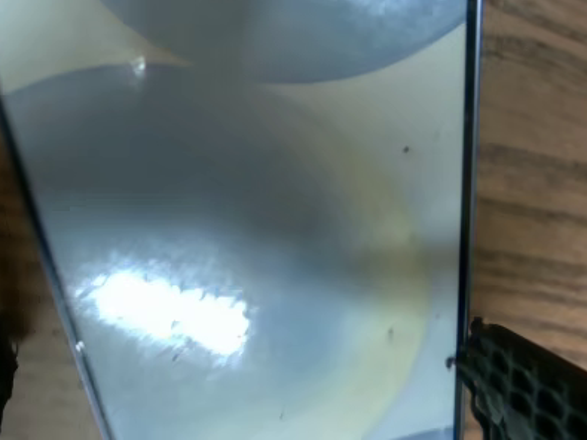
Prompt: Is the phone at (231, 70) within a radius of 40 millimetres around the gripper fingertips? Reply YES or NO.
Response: NO

